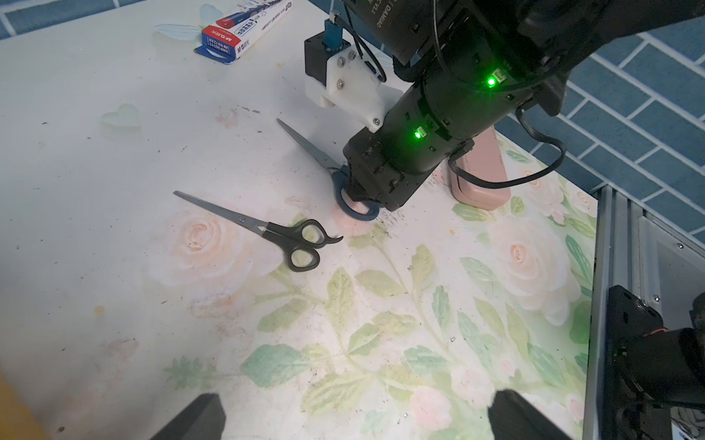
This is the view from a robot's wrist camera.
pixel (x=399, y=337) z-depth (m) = 0.264
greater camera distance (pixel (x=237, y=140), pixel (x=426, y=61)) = pixel (x=237, y=140)
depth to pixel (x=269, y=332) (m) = 0.237
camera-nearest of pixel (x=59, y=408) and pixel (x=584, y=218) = pixel (x=59, y=408)
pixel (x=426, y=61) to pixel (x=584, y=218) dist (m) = 0.406
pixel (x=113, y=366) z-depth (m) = 0.199
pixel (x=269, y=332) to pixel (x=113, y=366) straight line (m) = 0.105
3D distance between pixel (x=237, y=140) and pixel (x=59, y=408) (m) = 0.248
